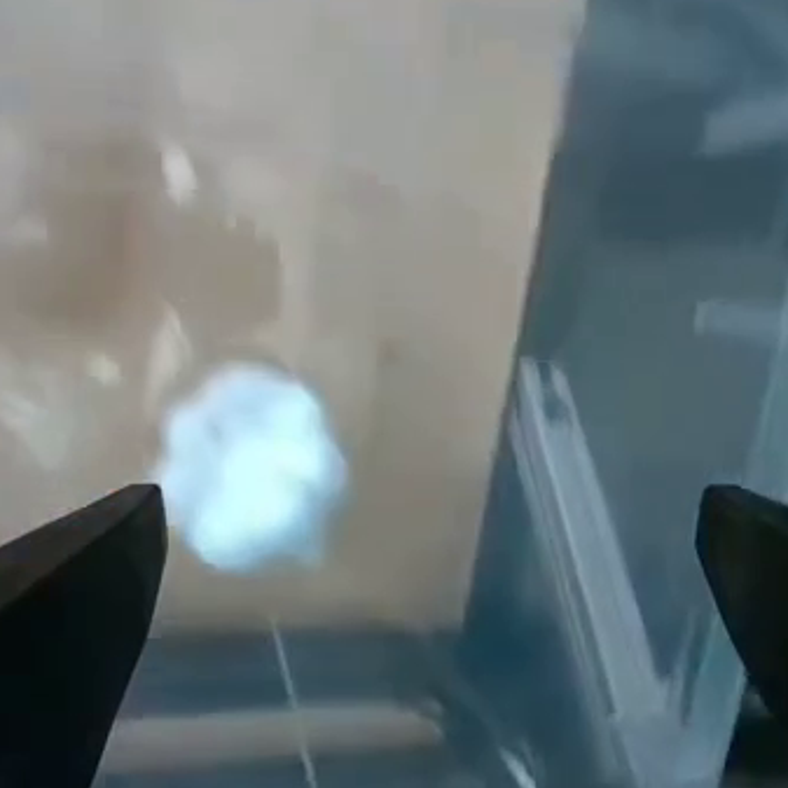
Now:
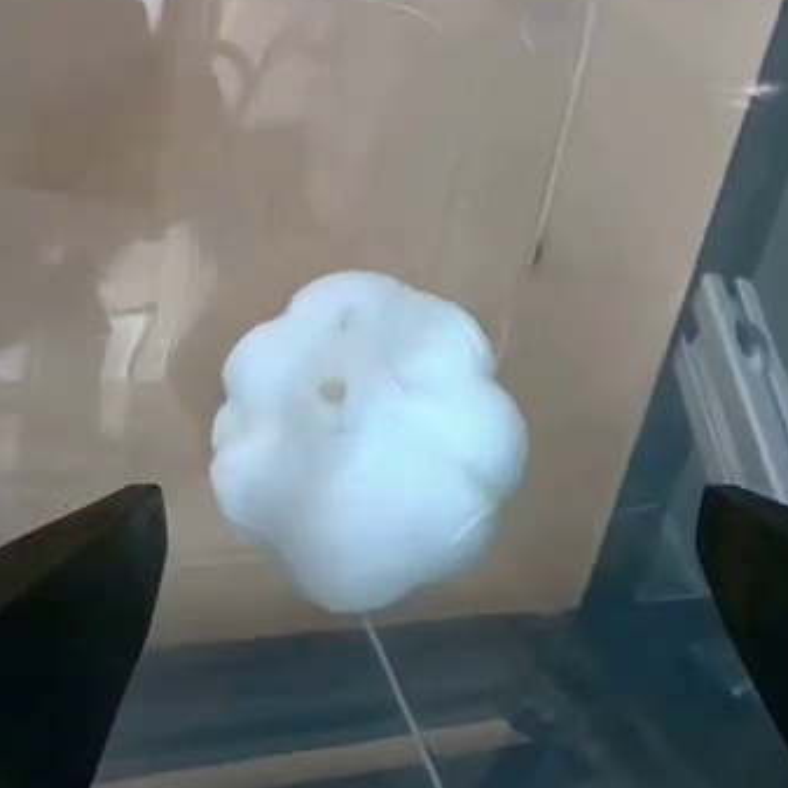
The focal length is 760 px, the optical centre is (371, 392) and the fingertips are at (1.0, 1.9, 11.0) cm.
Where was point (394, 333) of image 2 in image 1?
[251, 401]
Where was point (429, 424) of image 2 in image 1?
[277, 456]
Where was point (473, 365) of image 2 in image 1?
[308, 419]
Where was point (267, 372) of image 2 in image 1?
[183, 427]
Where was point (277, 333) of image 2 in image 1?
[191, 402]
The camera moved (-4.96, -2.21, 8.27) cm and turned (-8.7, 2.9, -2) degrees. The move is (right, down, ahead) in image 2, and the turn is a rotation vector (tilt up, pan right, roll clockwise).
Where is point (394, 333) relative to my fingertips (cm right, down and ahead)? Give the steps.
In image 1: (251, 401)
Lens distortion: small
Corrected for the turn = (251, 401) rotated by (8.7, -2.9, 2) degrees = (212, 279)
Disparity in x = 212 - 394 = -182 px
Pixels from centre = 212 - 371 = -159 px
Depth = (focal length × move right - pixels from centre × move ahead) / disparity = (760 × (-4.96) - (-159) × 8.27) / (-182) = (-3769.6 - (-1314.93)) / (-182) = -2454.67 / (-182) = 13.5 cm
Right of the camera = (x - centre x) × depth / focal length = (394 - 371) × 13.5 / 760 = 0.4 cm
Down from the camera = (y - centre y) × depth / focal length = (333 - 392) × 13.5 / 760 = -1.0 cm
From the fingertips = (right, down, depth) - fingertips = (0.4, -1.0, 13.5) - (1.0, 1.9, 11.0) = (-0.6, -2.9, 2.5) cm
Between the fingers? no
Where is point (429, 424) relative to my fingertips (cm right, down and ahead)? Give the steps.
In image 1: (277, 456)
Lens distortion: small
Corrected for the turn = (277, 456) rotated by (8.7, -2.9, 2) degrees = (238, 336)
Disparity in x = 238 - 429 = -191 px
Pixels from centre = 238 - 371 = -133 px
Depth = (focal length × move right - pixels from centre × move ahead) / disparity = (760 × (-4.96) - (-133) × 8.27) / (-191) = (-3769.6 - (-1099.91)) / (-191) = -2669.69 / (-191) = 14.0 cm
Right of the camera = (x - centre x) × depth / focal length = (429 - 371) × 14.0 / 760 = 1.1 cm
Down from the camera = (y - centre y) × depth / focal length = (424 - 392) × 14.0 / 760 = 0.6 cm
From the fingertips = (right, down, depth) - fingertips = (1.1, 0.6, 14.0) - (1.0, 1.9, 11.0) = (0.1, -1.3, 3.0) cm
Between the fingers? no
